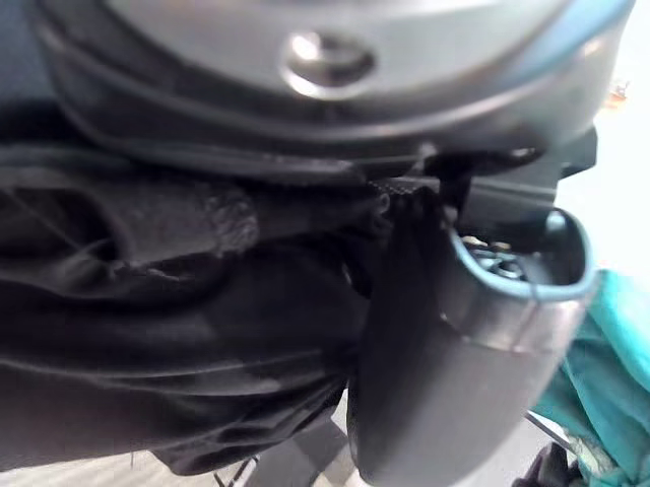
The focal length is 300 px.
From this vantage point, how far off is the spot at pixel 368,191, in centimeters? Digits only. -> 7.8
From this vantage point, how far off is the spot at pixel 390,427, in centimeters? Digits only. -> 7.7
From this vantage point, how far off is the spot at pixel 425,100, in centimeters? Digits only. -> 5.0
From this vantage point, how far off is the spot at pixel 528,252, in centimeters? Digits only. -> 6.1
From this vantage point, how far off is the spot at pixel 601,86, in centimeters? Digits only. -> 4.8
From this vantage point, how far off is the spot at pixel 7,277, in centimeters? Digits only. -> 6.3
